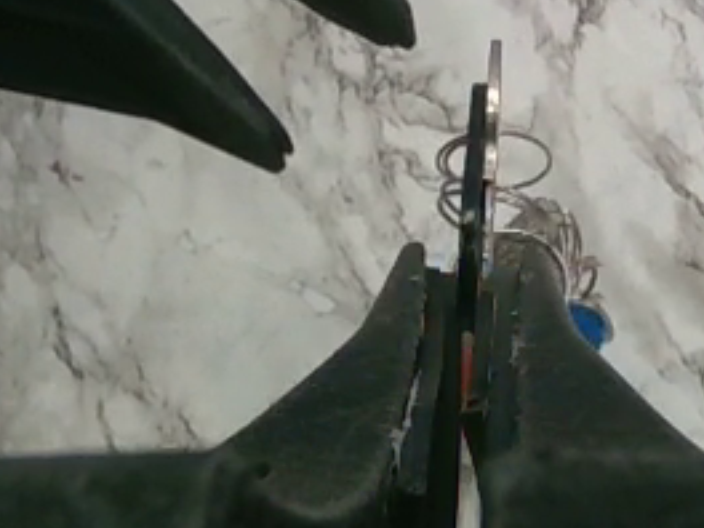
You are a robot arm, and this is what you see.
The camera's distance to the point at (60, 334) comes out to 383 millimetres.
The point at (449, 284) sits 126 millimetres from the camera.
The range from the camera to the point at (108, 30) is 183 millimetres.
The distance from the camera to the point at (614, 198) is 386 millimetres.
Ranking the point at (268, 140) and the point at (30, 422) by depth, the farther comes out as the point at (30, 422).
